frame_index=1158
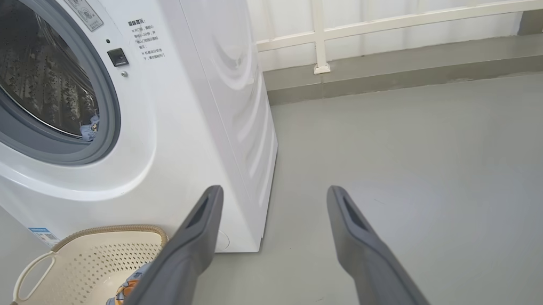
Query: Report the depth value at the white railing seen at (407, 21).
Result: 1007 mm
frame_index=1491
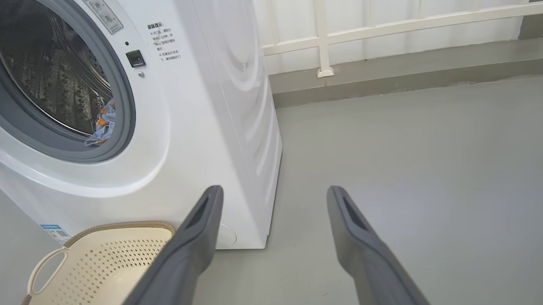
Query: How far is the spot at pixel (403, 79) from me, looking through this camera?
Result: 1063 mm
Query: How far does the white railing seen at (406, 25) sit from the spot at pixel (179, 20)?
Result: 1027 mm
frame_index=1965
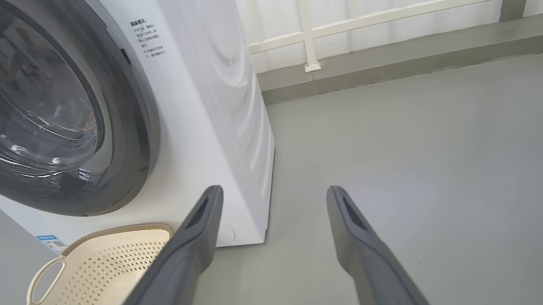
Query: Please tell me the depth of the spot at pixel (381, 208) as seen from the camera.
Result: 598 mm
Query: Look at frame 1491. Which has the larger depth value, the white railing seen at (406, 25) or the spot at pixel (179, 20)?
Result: the white railing seen at (406, 25)
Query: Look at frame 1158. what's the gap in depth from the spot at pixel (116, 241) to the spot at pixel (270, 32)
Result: 507 mm
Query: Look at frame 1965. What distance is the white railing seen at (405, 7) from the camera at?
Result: 1041 mm
